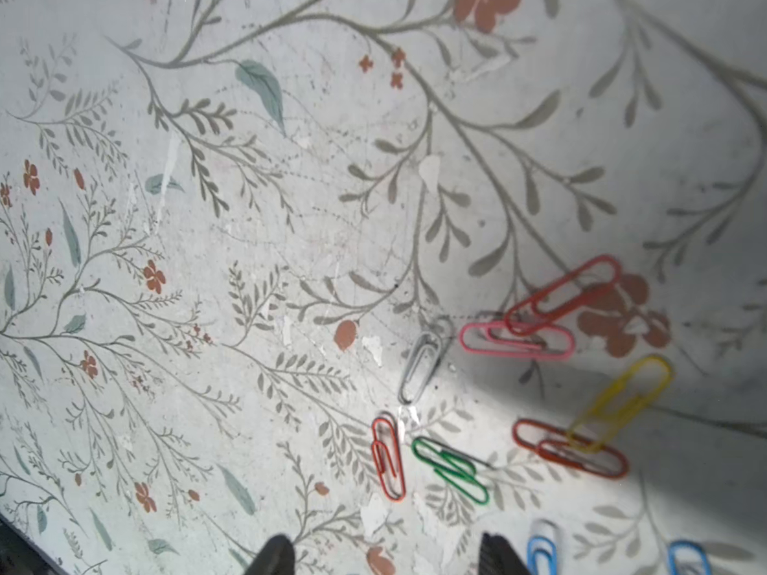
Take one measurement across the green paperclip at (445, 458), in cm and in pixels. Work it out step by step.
Physical size ≈ 2.4 cm
Endpoints: (416, 438), (486, 487)
Size in pixels = √((486 - 416)² + (487 - 438)²) = 85 px
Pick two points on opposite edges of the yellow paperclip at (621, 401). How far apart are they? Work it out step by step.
Physical size ≈ 3.0 cm
Endpoints: (572, 447), (667, 360)
Size in pixels = √((667 - 572)² + (447 - 360)²) = 129 px
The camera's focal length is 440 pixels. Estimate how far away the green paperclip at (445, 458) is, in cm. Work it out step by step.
Distance from the camera = focal length × physical size / size in pixels = 440 × 2.4 / 85 = 12.4 cm
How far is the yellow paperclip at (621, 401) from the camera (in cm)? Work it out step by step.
Distance from the camera = focal length × physical size / size in pixels = 440 × 3.0 / 129 = 10.2 cm
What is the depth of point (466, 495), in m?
0.131
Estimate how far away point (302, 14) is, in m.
0.124
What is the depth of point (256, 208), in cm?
15.0
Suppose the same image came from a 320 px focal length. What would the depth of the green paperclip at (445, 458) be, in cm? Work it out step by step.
Distance from the camera = focal length × physical size / size in pixels = 320 × 2.4 / 85 = 9.0 cm
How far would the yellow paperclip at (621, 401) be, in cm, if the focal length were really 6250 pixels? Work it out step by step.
Distance from the camera = focal length × physical size / size in pixels = 6250 × 3.0 / 129 = 145.3 cm
